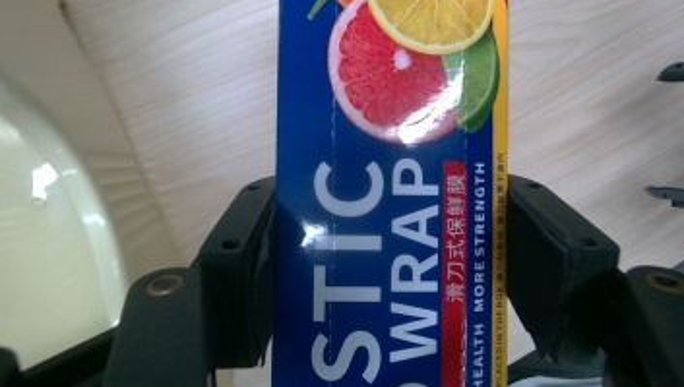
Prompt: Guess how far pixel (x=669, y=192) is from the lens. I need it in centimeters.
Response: 30.4 centimeters

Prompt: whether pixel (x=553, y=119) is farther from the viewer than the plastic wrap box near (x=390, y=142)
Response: Yes

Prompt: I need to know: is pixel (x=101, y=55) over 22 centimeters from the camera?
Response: Yes

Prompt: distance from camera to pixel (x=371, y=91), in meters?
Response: 0.089 meters

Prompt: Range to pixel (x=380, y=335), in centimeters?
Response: 9.0 centimeters

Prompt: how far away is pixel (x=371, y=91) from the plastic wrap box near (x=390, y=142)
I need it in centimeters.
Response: 1.2 centimeters

